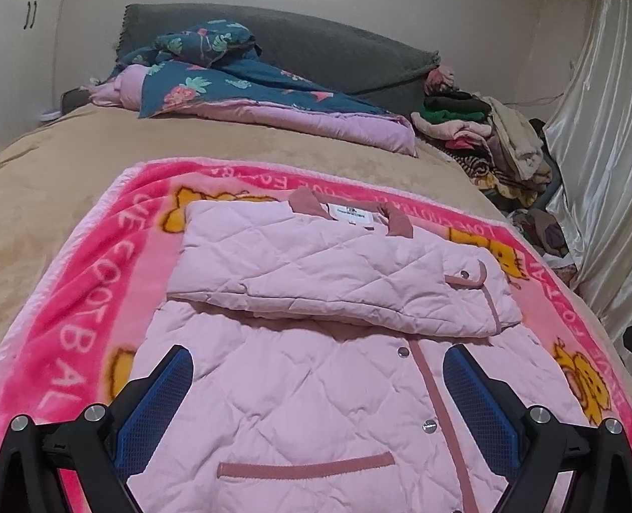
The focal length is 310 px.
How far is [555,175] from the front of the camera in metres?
1.54

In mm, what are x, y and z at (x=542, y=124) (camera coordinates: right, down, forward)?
(1611, -956, 1615)

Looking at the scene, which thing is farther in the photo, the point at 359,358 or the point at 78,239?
the point at 78,239

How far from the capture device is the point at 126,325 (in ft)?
0.94

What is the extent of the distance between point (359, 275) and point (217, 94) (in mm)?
1065

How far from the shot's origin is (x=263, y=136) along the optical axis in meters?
1.03

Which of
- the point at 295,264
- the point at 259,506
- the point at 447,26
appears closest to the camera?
the point at 259,506

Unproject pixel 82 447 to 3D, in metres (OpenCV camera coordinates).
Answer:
(-0.057, 0.046, 0.048)

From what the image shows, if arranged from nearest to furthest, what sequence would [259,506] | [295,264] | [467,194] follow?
[259,506] < [295,264] < [467,194]

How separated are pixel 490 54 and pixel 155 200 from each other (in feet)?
8.76

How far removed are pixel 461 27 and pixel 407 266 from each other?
8.006ft

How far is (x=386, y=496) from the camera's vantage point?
0.18 metres

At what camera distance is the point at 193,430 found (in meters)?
0.20

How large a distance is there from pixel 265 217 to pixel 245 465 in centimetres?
29.9

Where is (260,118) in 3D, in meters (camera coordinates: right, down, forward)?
(-0.216, -0.543, 1.113)

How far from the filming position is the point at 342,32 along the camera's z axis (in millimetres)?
1646

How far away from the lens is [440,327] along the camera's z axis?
34.7cm

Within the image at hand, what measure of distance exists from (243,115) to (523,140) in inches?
63.17

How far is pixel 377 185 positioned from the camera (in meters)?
0.88

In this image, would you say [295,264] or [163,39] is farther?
[163,39]

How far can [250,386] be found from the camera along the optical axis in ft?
0.82

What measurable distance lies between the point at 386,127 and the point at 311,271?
3.744 ft

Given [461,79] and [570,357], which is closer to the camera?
[570,357]
